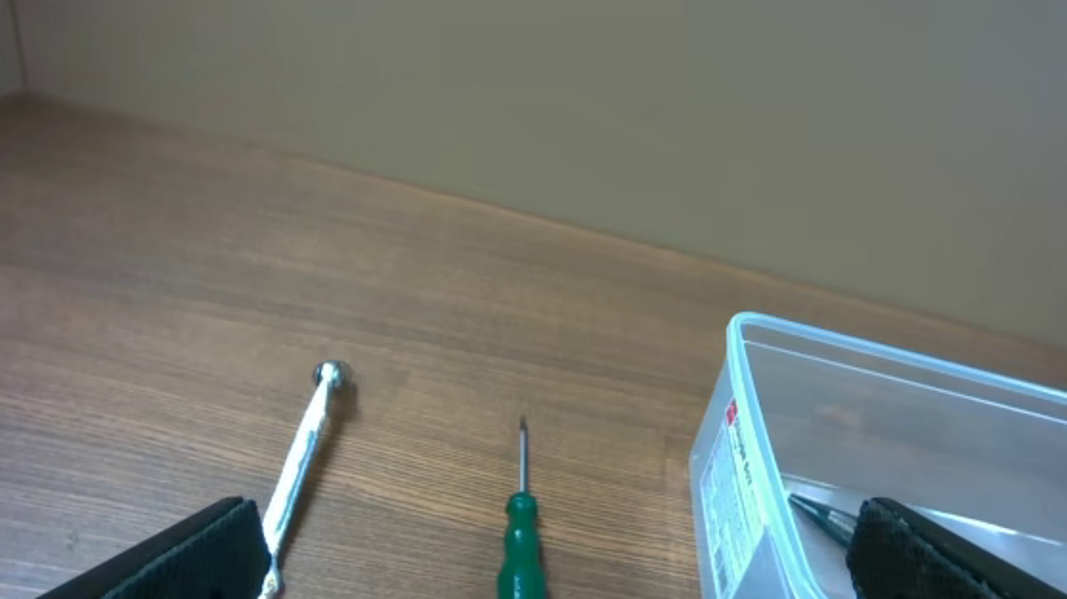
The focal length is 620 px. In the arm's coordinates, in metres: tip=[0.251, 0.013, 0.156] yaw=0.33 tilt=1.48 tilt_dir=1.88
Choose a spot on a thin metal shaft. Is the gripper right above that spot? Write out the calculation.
Thin metal shaft: at (521, 418)
Going straight down, the gripper lands: below the image
Error right in the image ~ 0.013 m
Error up in the image ~ 0.215 m
Image right, in the arm's axes = (cos(yaw), sin(yaw)) = (cos(0.33), sin(0.33)) = (0.946, 0.324)
Image up, in the arm's axes = (-sin(yaw), cos(yaw)) = (-0.324, 0.946)
Move = error right * image right + error up * image up = 0.013 * (0.946, 0.324) + 0.215 * (-0.324, 0.946) = (-0.057, 0.208) m
New position = tip + move = (0.251, 0.013) + (-0.057, 0.208) = (0.194, 0.221) m
Length of the move = sqrt((-0.057)**2 + 0.208**2) = 0.216 m
Lined up (within 0.02 m)? 0.216 >= 0.02, so no
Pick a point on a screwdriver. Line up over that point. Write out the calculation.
Screwdriver: at (521, 575)
Going straight down, the gripper lands: below the image
Error right in the image ~ 0.019 m
Error up in the image ~ 0.101 m
Image right, in the arm's axes = (cos(yaw), sin(yaw)) = (cos(0.33), sin(0.33)) = (0.946, 0.324)
Image up, in the arm's axes = (-sin(yaw), cos(yaw)) = (-0.324, 0.946)
Move = error right * image right + error up * image up = 0.019 * (0.946, 0.324) + 0.101 * (-0.324, 0.946) = (-0.015, 0.102) m
New position = tip + move = (0.251, 0.013) + (-0.015, 0.102) = (0.236, 0.115) m
Length of the move = sqrt((-0.015)**2 + 0.102**2) = 0.103 m
Already lined up (within 0.02 m)? 0.103 >= 0.02, so no
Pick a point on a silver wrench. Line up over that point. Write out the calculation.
Silver wrench: at (329, 376)
Going straight down, the gripper lands: below the image
Error right in the image ~ -0.094 m
Error up in the image ~ 0.201 m
Image right, in the arm's axes = (cos(yaw), sin(yaw)) = (cos(0.33), sin(0.33)) = (0.946, 0.324)
Image up, in the arm's axes = (-sin(yaw), cos(yaw)) = (-0.324, 0.946)
Move = error right * image right + error up * image up = -0.094 * (0.946, 0.324) + 0.201 * (-0.324, 0.946) = (-0.154, 0.160) m
New position = tip + move = (0.251, 0.013) + (-0.154, 0.160) = (0.097, 0.173) m
Length of the move = sqrt((-0.154)**2 + 0.160**2) = 0.222 m
Already lined up (within 0.02 m)? 0.222 >= 0.02, so no
